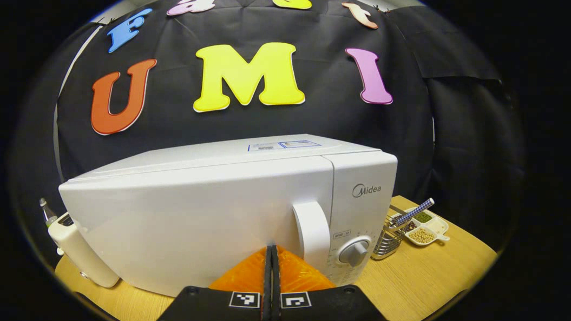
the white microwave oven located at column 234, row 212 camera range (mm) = 106
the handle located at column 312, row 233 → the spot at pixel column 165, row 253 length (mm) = 126
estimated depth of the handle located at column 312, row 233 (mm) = 102
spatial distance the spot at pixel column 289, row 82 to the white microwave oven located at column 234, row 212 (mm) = 497
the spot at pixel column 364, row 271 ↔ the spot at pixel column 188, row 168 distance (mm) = 312
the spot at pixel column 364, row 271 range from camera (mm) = 216
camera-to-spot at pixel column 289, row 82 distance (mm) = 489
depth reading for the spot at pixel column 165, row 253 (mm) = 102
